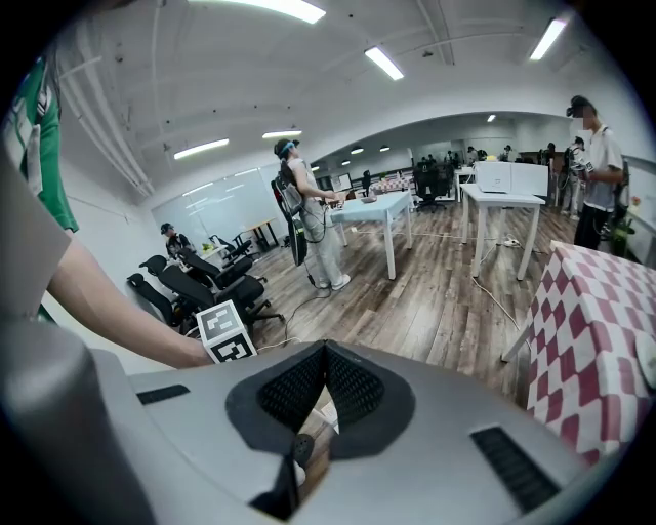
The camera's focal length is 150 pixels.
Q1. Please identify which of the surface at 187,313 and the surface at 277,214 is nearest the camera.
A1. the surface at 187,313

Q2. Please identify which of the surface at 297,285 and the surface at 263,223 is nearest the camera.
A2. the surface at 297,285

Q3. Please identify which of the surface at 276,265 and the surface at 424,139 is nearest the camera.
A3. the surface at 276,265

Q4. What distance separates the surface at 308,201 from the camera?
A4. about 4.2 feet

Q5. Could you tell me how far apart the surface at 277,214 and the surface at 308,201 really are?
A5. about 12.3 feet

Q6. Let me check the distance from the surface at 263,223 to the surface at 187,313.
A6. about 9.2 feet

